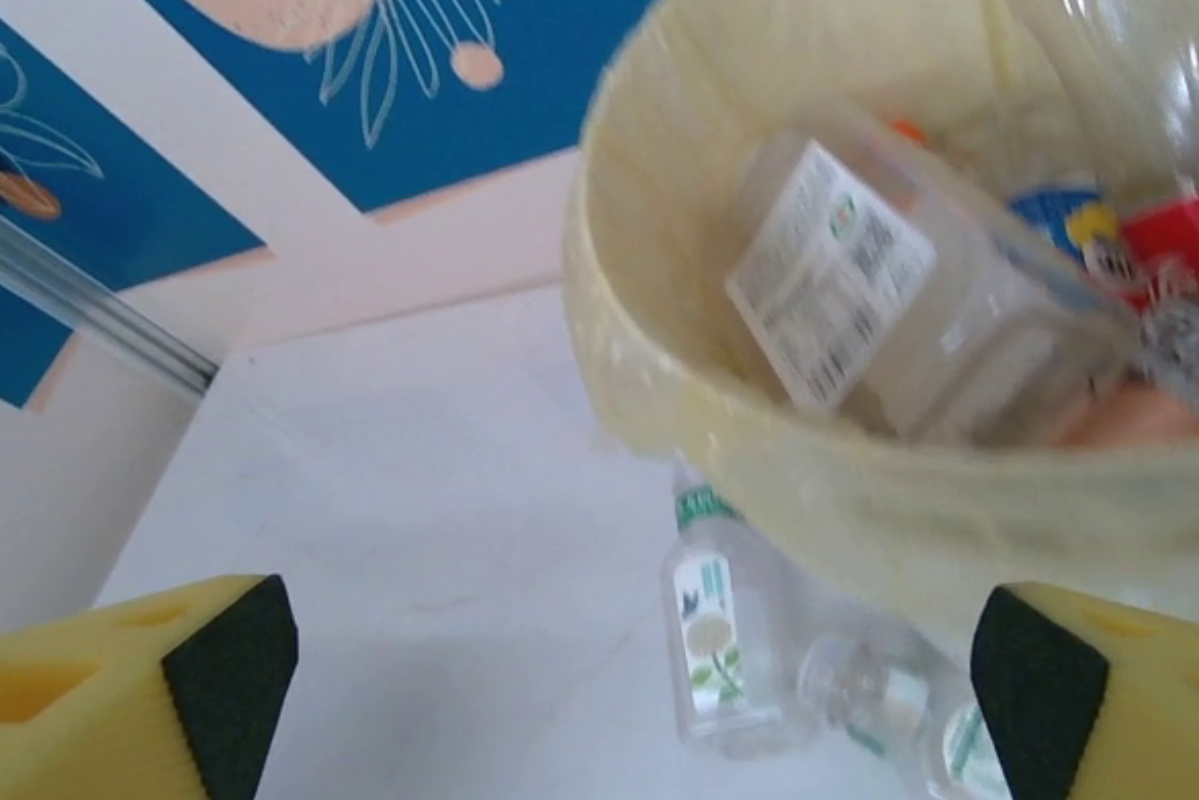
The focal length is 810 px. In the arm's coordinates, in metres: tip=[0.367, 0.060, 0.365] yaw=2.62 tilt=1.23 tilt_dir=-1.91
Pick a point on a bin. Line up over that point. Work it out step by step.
Bin: pixel (796, 17)
Spot straight below the gripper: below the image
Offset right in the image: about 0.028 m
Offset up in the image: about 0.274 m
Image right, in the arm's axes = (cos(yaw), sin(yaw)) = (cos(2.62), sin(2.62)) = (-0.867, 0.498)
Image up, in the arm's axes = (-sin(yaw), cos(yaw)) = (-0.498, -0.867)
Move = offset right * image right + offset up * image up = 0.028 * (-0.867, 0.498) + 0.274 * (-0.498, -0.867) = (-0.161, -0.224) m
New position = tip + move = (0.367, 0.060) + (-0.161, -0.224) = (0.206, -0.164) m
Length of the move = sqrt((-0.161)^2 + (-0.224)^2) = 0.276 m
Lined up to begin with (within 0.02 m)? 0.276 >= 0.02, so no
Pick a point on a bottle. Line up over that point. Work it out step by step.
Bottle: pixel (729, 584)
Spot straight below the gripper: below the image
Offset right in the image: about -0.091 m
Offset up in the image: about 0.137 m
Image right, in the arm's axes = (cos(yaw), sin(yaw)) = (cos(2.62), sin(2.62)) = (-0.867, 0.498)
Image up, in the arm's axes = (-sin(yaw), cos(yaw)) = (-0.498, -0.867)
Move = offset right * image right + offset up * image up = -0.091 * (-0.867, 0.498) + 0.137 * (-0.498, -0.867) = (0.011, -0.164) m
New position = tip + move = (0.367, 0.060) + (0.011, -0.164) = (0.378, -0.104) m
Length of the move = sqrt(0.011^2 + (-0.164)^2) = 0.164 m
Lined up to begin with (within 0.02 m)? 0.164 >= 0.02, so no
